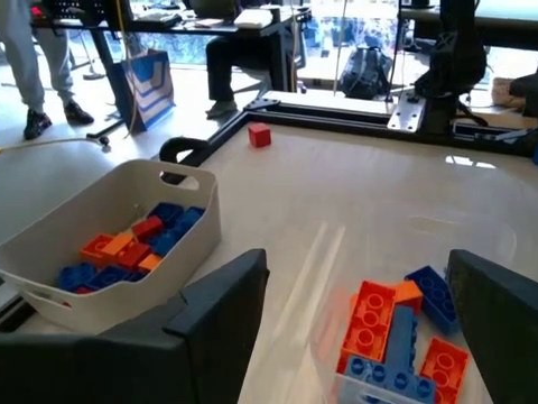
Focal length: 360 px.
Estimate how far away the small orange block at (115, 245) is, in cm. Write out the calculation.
True span ~ 3.7 cm
Endpoints: (105, 258), (128, 232)
Apparent span = sqrt((128 - 105)**2 + (258 - 232)**2) = 35 px
Depth = focal length * true span / apparent span = 360 * 3.7 / 35 = 38.1 cm
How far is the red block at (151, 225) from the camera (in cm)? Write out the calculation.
True span ~ 3.1 cm
Endpoints: (136, 235), (161, 220)
Apparent span = sqrt((161 - 136)**2 + (235 - 220)**2) = 29 px
Depth = focal length * true span / apparent span = 360 * 3.1 / 29 = 38.5 cm
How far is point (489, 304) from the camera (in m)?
0.08
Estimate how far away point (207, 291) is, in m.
0.08
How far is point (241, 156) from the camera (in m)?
0.62
